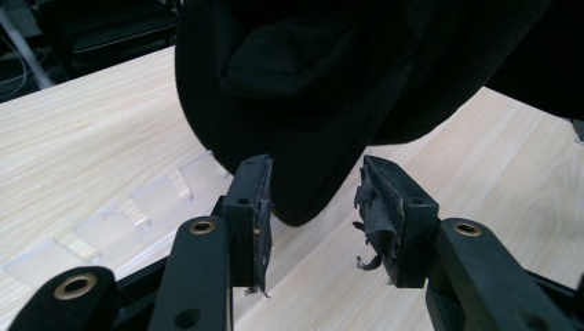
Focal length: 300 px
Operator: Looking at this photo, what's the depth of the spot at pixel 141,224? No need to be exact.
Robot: 0.23 meters.
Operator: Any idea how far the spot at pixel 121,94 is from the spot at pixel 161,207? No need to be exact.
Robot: 0.25 meters.
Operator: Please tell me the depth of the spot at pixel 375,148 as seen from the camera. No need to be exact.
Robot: 0.35 meters.
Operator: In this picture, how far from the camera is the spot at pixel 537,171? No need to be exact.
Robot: 0.34 meters.
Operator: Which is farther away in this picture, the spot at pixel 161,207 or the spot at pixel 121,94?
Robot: The spot at pixel 121,94.
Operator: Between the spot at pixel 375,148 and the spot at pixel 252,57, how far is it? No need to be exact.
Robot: 0.22 meters.
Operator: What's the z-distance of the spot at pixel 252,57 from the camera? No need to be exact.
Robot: 0.17 meters.
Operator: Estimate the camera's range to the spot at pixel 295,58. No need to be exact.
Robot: 0.16 meters.
